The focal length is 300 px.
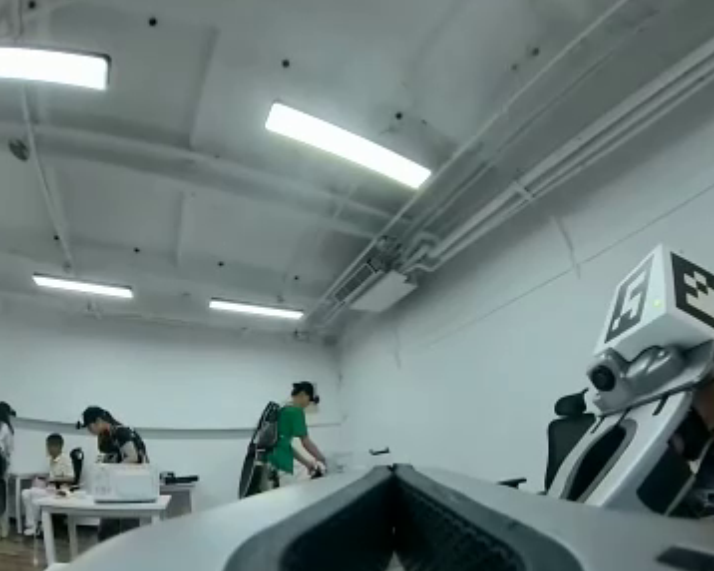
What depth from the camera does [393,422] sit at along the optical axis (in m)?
3.884

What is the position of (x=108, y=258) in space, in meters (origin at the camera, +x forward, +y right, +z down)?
(3.214, -3.044, -0.399)

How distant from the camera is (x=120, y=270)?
3.251 metres

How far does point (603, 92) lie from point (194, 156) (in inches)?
145.53

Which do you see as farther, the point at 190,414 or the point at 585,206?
the point at 190,414

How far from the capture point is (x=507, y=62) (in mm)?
2161

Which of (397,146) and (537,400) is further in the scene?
(397,146)

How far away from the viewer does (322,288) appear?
4.642 meters

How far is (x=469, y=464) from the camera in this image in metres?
2.723

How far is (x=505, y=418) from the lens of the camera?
2.553m

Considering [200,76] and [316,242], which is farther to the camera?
[316,242]

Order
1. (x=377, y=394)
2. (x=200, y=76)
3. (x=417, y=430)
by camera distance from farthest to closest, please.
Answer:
(x=377, y=394) → (x=417, y=430) → (x=200, y=76)

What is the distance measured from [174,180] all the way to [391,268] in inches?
96.97

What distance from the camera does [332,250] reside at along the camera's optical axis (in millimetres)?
3950

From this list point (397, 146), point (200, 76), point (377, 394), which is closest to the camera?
point (200, 76)

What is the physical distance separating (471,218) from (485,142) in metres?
0.830

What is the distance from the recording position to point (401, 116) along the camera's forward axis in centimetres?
262.9

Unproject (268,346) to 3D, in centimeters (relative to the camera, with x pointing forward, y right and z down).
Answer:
(492.4, -149.9, 100.0)

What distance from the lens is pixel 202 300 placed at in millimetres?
4307

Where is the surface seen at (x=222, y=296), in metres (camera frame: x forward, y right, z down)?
(4.135, -1.905, 0.129)

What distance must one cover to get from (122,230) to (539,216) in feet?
14.919

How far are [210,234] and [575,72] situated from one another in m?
4.040

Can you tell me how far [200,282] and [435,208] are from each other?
3036mm
